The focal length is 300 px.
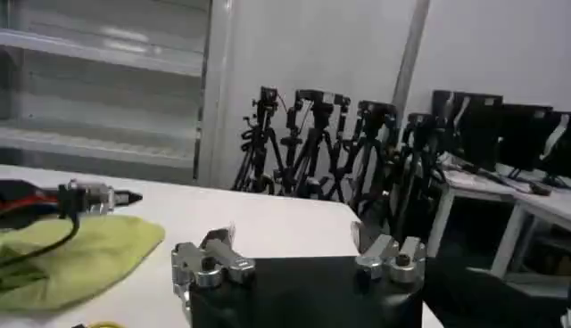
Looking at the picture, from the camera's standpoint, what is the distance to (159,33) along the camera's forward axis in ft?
4.760

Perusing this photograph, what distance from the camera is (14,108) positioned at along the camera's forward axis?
1385 mm

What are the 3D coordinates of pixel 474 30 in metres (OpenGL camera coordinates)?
(1.156, 0.868, -1.825)

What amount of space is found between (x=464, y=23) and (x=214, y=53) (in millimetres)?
1634

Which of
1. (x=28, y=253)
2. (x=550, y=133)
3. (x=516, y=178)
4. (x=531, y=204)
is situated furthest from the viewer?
(x=516, y=178)

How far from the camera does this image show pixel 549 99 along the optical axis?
2032 mm

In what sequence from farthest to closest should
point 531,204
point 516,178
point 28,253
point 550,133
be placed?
point 516,178, point 550,133, point 531,204, point 28,253

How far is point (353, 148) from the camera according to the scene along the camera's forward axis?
1540 mm

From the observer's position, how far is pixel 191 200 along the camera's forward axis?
0.668 m

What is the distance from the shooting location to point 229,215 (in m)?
0.634

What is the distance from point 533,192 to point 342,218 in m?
1.260

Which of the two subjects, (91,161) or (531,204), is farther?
(91,161)

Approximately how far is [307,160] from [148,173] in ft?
2.729

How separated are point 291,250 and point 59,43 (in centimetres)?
114.5

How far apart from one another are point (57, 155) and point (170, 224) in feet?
4.284

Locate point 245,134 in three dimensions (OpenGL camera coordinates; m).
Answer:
(-0.223, 0.183, -1.522)

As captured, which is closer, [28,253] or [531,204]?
[28,253]

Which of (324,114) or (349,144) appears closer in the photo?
(324,114)

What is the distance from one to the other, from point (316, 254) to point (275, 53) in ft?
4.680

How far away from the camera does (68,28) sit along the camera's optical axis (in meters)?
1.381

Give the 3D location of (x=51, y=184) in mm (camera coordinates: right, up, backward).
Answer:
(-518, -31, -637)

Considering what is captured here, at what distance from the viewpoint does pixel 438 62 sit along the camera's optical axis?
72.64 inches

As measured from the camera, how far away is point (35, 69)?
137.4 centimetres
